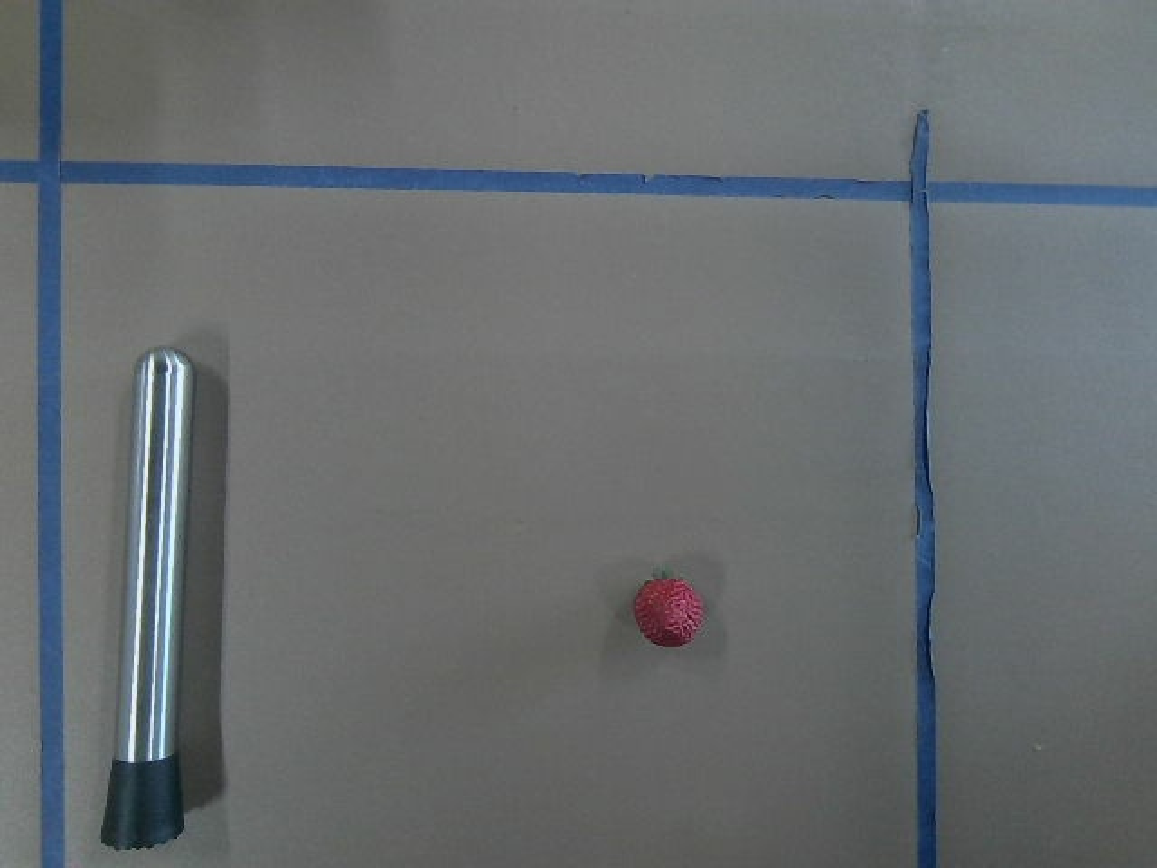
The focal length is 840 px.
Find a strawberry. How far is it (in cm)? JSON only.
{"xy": [669, 606], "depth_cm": 36.4}
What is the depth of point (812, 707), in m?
0.399
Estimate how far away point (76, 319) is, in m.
0.367
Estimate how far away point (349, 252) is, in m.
0.380
